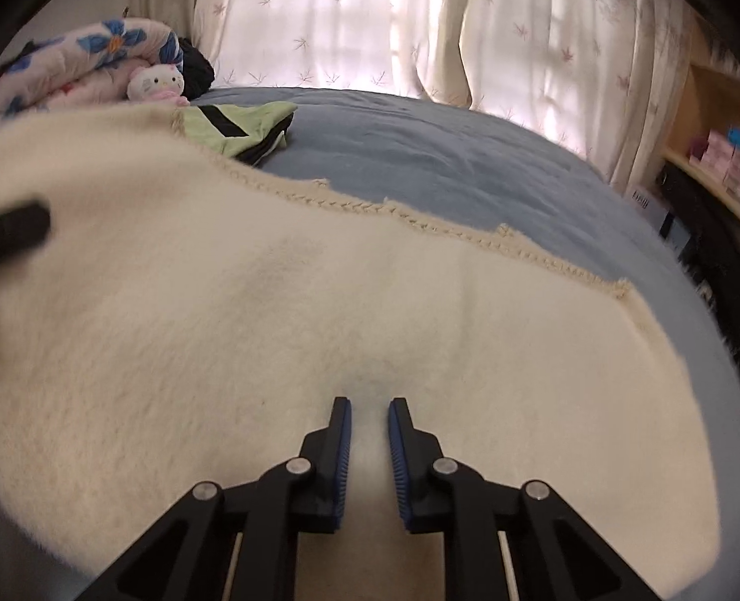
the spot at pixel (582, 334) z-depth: 17.5 centimeters
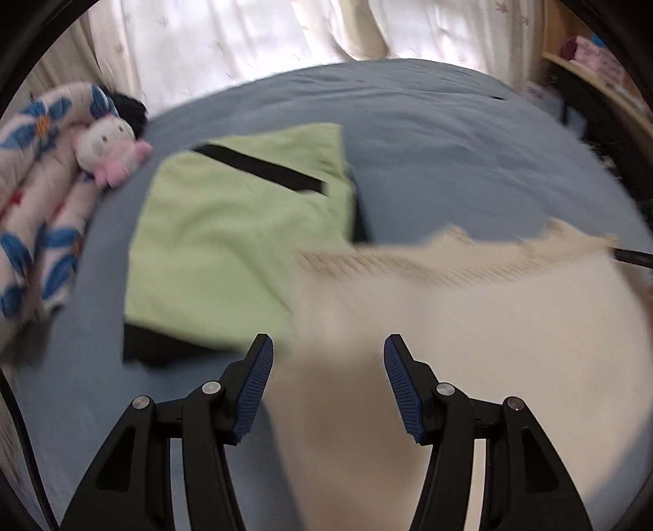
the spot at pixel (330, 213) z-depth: 22.7 centimeters
